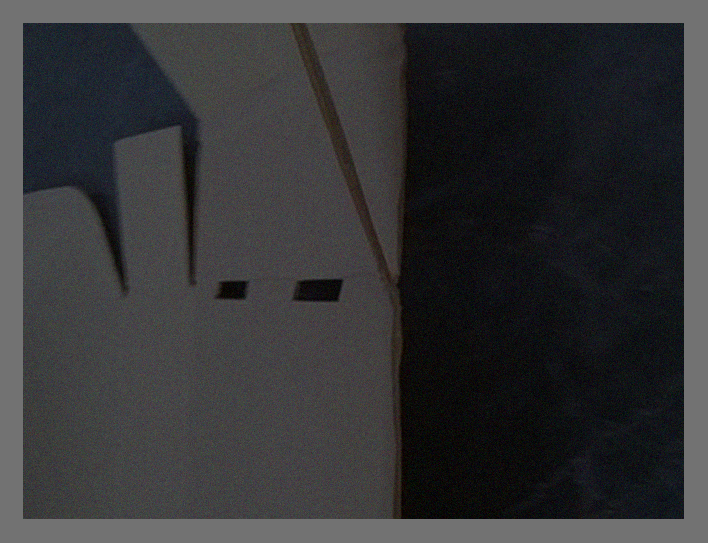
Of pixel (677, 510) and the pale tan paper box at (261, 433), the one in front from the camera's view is pixel (677, 510).
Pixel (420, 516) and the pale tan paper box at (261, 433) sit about 4.8 centimeters from each other.
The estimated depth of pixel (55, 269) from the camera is 27.1 centimeters.
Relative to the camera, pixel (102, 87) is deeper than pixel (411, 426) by 10.5 centimeters.
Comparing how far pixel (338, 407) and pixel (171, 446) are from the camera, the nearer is pixel (338, 407).
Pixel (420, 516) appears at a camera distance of 15.3 centimeters.
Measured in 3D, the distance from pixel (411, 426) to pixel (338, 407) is 1.7 centimeters.
